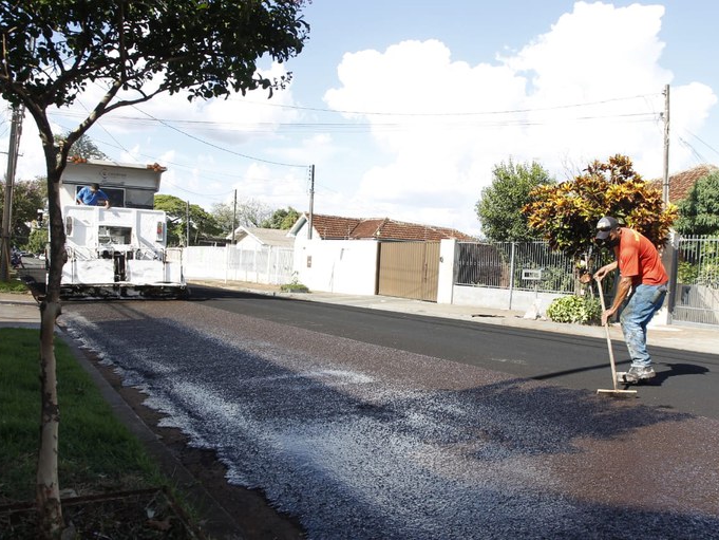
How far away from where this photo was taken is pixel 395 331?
12.4 m

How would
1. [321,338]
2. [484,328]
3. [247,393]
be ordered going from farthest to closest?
[484,328]
[321,338]
[247,393]

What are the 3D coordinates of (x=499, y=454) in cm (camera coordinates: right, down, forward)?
(100, 131, 455)

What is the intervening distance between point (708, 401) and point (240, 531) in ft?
17.6

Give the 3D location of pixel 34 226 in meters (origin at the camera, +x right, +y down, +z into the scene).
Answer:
(-22.05, -2.93, 44.19)

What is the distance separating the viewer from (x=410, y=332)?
12.3 metres

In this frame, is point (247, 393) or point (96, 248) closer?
point (247, 393)

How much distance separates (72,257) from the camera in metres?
15.8

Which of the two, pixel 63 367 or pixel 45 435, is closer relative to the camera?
pixel 45 435

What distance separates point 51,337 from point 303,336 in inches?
318

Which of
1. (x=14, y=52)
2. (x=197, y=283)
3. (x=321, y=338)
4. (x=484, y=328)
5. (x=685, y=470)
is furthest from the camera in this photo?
(x=197, y=283)

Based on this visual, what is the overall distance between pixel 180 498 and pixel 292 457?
1.18 meters

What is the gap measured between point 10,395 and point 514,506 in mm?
3943

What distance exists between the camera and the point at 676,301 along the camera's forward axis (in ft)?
51.5

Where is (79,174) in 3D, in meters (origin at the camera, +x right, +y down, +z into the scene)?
(-7.08, -2.40, 16.46)

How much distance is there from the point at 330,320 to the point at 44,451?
1122 cm

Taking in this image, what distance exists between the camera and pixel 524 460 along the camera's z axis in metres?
4.44

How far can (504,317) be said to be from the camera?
1684 centimetres

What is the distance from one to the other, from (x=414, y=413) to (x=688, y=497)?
2415mm

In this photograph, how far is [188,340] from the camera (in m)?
10.0

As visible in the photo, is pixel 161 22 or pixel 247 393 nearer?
pixel 161 22

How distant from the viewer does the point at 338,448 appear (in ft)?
15.3

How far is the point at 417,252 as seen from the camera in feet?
76.8
